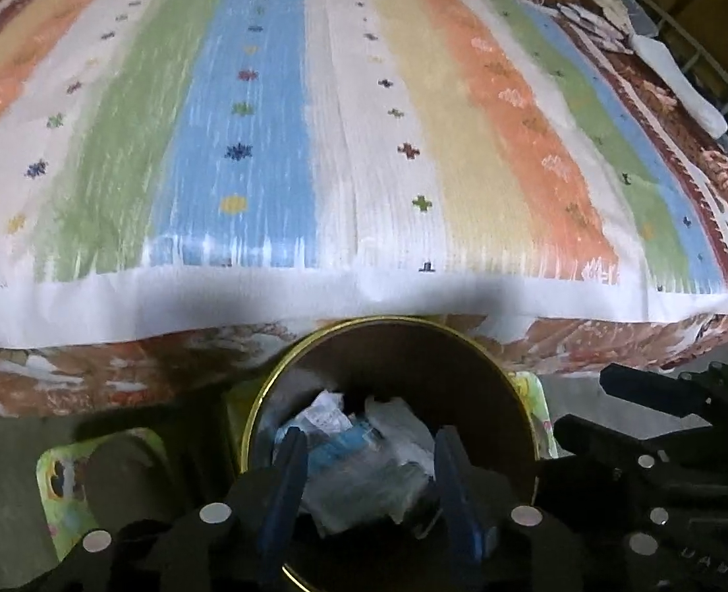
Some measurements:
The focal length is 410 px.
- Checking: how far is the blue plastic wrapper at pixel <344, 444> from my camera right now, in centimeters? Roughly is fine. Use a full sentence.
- Seen from the camera, the blue plastic wrapper at pixel <344, 444> lies at a depth of 40 cm.
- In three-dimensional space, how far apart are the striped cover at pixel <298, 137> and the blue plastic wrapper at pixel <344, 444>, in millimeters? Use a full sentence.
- The estimated distance from the blue plastic wrapper at pixel <344, 444> to the striped cover at pixel <298, 137> is 301 mm.
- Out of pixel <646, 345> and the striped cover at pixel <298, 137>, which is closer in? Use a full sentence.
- Between pixel <646, 345> and the striped cover at pixel <298, 137>, the one that comes first in depth is the striped cover at pixel <298, 137>.
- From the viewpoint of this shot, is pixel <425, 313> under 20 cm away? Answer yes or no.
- no
